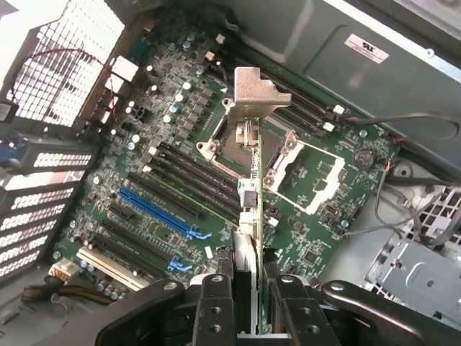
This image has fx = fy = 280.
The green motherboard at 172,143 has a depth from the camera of 314mm.
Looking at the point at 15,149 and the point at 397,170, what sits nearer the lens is the point at 15,149.
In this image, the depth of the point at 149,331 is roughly 92mm.
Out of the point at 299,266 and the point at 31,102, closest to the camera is the point at 31,102.
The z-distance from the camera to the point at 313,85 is 306mm.
